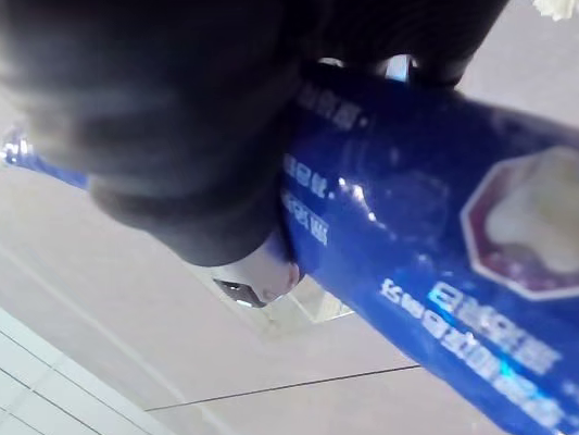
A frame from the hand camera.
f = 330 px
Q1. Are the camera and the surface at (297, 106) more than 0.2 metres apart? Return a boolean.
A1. False

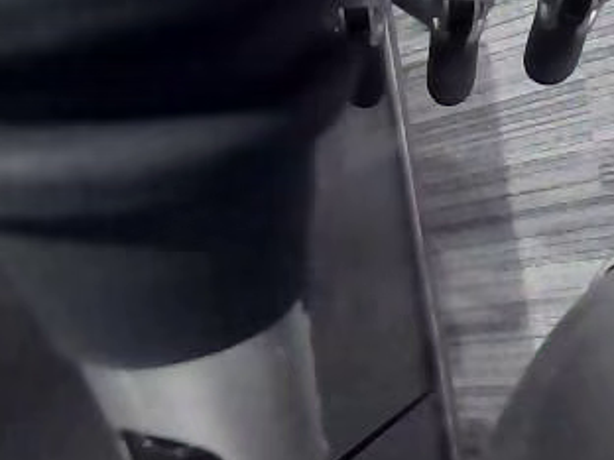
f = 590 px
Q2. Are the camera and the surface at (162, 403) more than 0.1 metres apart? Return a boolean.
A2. False

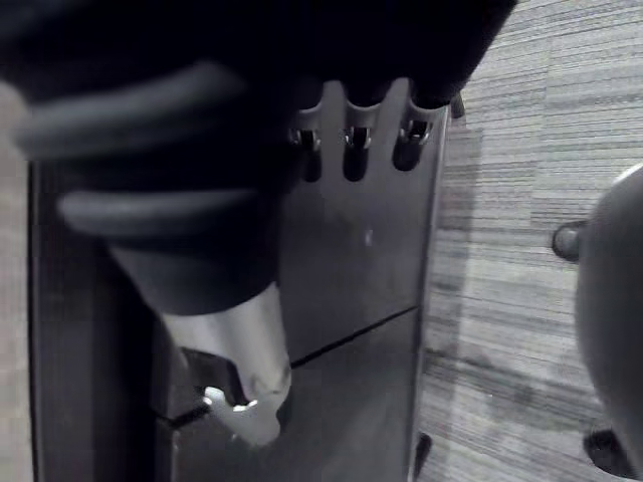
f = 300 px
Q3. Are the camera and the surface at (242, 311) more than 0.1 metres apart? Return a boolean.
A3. False

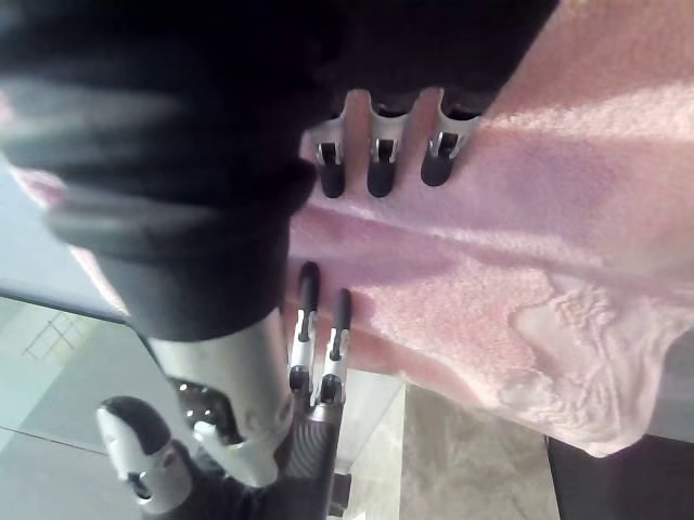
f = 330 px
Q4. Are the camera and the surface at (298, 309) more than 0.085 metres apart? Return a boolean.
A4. True

